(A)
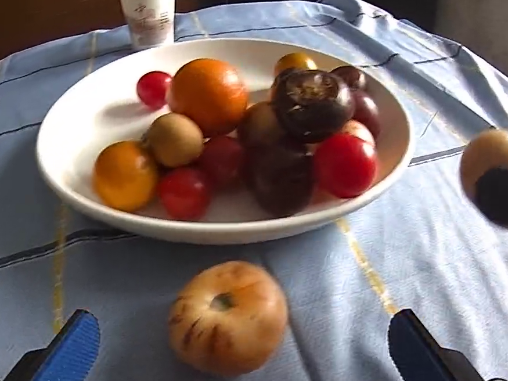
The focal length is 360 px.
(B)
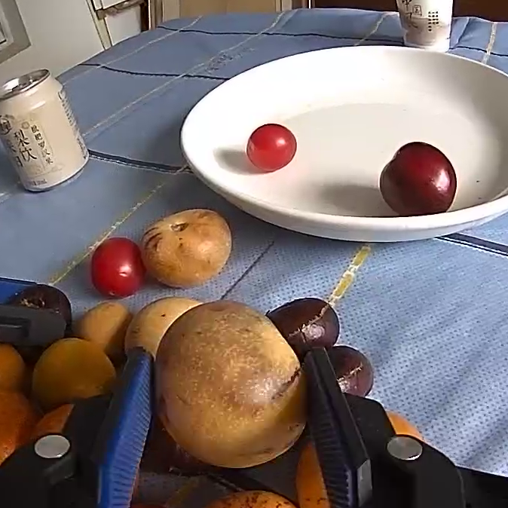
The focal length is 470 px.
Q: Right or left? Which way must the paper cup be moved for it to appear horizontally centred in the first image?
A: right
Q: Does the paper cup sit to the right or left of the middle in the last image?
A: right
